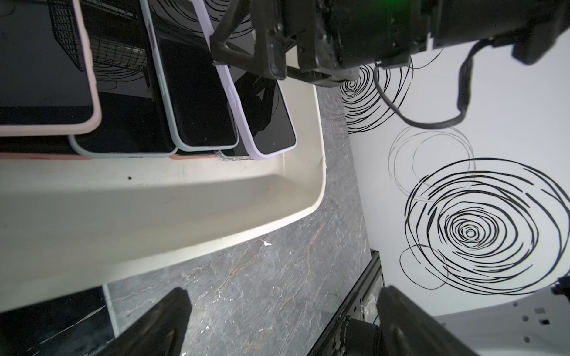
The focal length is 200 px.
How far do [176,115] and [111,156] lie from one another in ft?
0.195

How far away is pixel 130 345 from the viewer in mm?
62

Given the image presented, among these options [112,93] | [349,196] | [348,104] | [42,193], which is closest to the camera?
[42,193]

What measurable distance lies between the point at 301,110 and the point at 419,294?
630 millimetres

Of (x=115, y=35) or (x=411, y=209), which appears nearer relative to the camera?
(x=115, y=35)

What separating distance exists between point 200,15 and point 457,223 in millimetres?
679

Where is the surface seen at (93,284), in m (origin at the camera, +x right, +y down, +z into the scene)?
(-0.093, 0.049, 0.097)

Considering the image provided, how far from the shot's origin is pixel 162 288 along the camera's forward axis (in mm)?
187

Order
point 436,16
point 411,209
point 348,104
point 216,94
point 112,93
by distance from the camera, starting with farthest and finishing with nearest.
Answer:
point 348,104
point 411,209
point 216,94
point 112,93
point 436,16

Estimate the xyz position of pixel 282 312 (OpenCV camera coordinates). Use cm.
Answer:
(-0.4, 18.7, 30.0)

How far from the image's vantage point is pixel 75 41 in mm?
139

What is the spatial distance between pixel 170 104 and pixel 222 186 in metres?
0.101

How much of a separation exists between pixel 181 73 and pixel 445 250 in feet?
2.303

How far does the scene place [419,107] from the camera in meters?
0.560

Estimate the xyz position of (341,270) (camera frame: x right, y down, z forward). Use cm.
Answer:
(12.8, 19.7, 46.0)

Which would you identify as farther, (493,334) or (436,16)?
(493,334)

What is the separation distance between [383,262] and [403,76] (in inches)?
20.75

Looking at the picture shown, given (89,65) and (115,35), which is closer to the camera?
(89,65)

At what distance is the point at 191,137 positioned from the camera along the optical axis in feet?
0.635

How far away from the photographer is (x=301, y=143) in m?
0.321

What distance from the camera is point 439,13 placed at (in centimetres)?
10.6

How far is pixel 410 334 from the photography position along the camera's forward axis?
0.246ft

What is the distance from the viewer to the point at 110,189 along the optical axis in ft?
0.552
